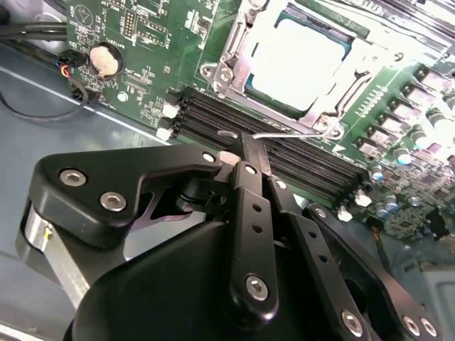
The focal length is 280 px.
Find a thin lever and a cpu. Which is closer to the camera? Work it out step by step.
Thin lever: pixel (293, 135), depth ≈ 19.4 cm
Cpu: pixel (298, 60), depth ≈ 15.7 cm
Comparison: 15.7 < 19.4
Closer to the camera: cpu
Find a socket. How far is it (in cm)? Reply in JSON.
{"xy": [221, 70], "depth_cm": 17.4}
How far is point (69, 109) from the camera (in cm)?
20.5
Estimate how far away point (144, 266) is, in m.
0.065
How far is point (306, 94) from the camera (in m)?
0.170
